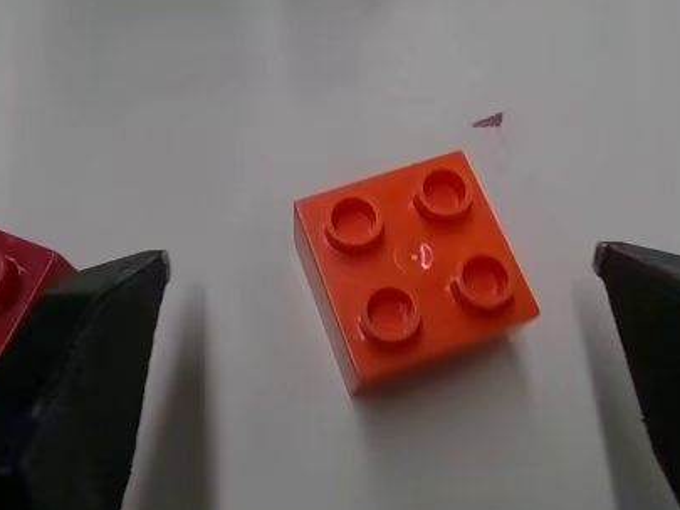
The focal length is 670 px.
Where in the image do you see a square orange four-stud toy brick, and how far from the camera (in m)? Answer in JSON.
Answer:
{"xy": [417, 267], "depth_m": 0.107}

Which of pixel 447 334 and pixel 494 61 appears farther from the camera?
pixel 494 61

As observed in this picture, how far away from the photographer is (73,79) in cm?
13.9

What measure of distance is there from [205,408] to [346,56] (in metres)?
0.08

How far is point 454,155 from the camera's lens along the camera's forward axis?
0.371 feet

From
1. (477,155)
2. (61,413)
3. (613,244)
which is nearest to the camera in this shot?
(61,413)

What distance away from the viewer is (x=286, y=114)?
138mm

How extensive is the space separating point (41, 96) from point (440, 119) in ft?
0.28

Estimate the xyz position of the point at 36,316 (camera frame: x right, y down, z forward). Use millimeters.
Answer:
(-34, 7, 73)

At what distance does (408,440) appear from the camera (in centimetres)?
11.7

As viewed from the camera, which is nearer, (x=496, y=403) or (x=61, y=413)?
(x=61, y=413)

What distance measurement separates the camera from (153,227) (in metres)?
0.13

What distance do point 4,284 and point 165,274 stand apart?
0.92 inches

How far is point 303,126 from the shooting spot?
13.7cm

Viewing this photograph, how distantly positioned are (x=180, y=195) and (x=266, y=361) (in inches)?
1.48

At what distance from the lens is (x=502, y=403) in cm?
11.9

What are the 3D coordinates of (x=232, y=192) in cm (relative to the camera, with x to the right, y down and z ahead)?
(-2.2, -1.3, 13.1)

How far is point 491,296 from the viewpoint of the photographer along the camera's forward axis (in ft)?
0.35
